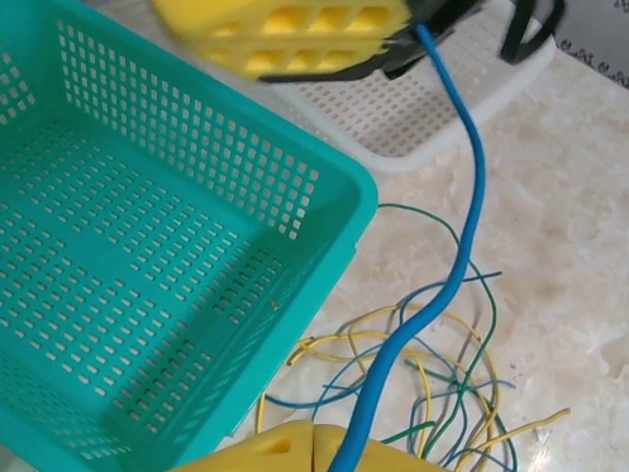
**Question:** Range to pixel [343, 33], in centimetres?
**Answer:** 13.4 cm.

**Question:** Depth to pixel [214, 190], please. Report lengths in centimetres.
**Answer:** 43.3 cm.

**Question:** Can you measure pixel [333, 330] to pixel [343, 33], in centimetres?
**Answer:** 29.8 cm.

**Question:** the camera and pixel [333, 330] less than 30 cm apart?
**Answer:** No.

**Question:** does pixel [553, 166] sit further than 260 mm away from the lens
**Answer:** Yes.

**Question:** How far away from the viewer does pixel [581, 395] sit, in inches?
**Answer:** 16.0 in.

